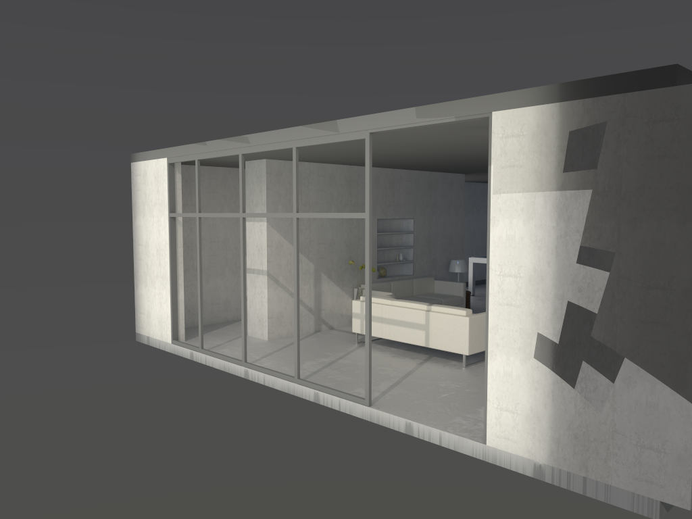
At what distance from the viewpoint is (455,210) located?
36.8 feet

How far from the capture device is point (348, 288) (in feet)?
30.7

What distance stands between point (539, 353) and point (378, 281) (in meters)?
5.69

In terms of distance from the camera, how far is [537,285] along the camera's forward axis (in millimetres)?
4193

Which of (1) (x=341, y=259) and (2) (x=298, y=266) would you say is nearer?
(2) (x=298, y=266)

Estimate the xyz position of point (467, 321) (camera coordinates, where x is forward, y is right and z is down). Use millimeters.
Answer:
(6771, 1378, 699)

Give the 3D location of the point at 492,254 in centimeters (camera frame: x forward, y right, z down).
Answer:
(444, 109, -4)

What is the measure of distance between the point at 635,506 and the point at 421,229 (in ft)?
23.2

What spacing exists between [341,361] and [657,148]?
4455 mm

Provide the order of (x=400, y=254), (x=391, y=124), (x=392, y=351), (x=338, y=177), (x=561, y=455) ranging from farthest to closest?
1. (x=400, y=254)
2. (x=338, y=177)
3. (x=392, y=351)
4. (x=391, y=124)
5. (x=561, y=455)

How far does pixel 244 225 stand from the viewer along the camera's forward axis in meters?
6.79

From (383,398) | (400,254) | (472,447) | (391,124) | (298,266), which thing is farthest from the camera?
(400,254)

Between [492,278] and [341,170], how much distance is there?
16.6 ft

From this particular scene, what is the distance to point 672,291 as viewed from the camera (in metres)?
3.56

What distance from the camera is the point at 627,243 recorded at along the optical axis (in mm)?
3736

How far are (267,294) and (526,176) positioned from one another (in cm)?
483

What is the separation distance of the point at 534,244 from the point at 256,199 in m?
4.93

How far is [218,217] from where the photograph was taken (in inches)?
376

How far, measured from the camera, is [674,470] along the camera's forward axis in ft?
11.8

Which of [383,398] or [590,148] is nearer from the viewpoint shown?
[590,148]

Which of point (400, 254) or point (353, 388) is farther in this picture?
point (400, 254)

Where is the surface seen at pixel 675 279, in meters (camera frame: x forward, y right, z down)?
(3.55, 1.95, 0.12)

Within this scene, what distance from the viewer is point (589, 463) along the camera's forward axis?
3.99m
